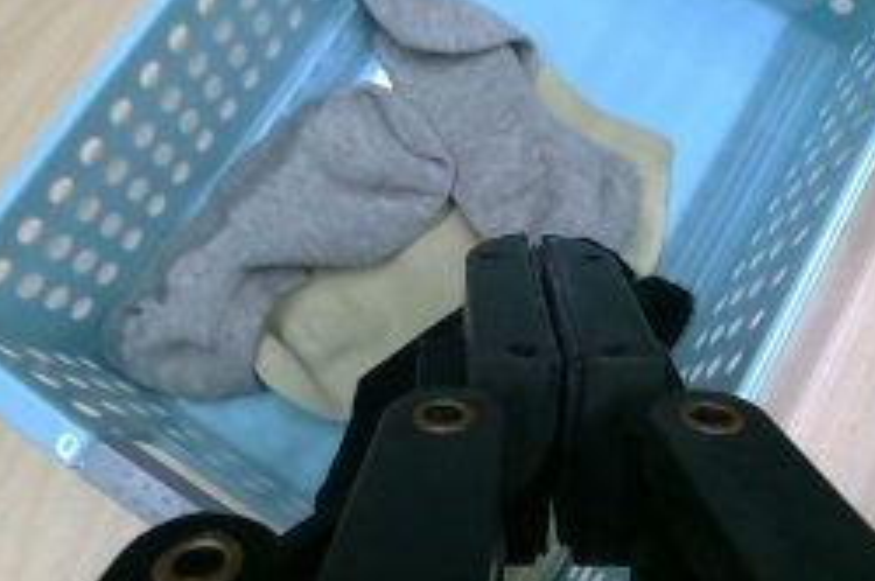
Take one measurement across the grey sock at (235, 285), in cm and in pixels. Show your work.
Physical size ≈ 14.4 cm
Endpoints: (135, 380), (418, 114)
Size in pixels = √((418 - 135)² + (380 - 114)²) = 388 px
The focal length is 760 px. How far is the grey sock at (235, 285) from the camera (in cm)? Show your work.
Distance from the camera = focal length × physical size / size in pixels = 760 × 14.4 / 388 = 28.2 cm
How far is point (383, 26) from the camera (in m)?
0.298
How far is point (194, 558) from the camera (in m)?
0.062
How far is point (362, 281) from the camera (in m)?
0.289
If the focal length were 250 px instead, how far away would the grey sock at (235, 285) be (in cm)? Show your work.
Distance from the camera = focal length × physical size / size in pixels = 250 × 14.4 / 388 = 9.3 cm
